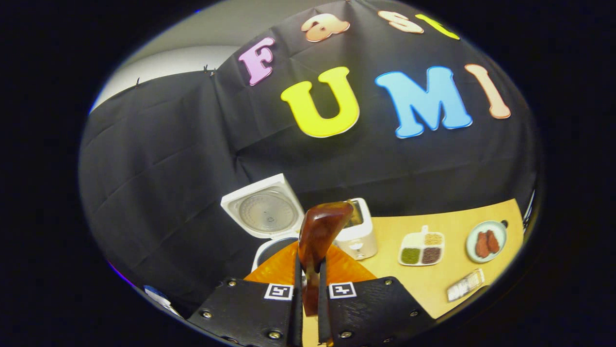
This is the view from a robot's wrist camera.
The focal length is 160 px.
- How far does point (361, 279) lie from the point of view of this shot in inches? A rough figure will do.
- 3 inches
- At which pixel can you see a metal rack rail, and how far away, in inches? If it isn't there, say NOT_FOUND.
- NOT_FOUND
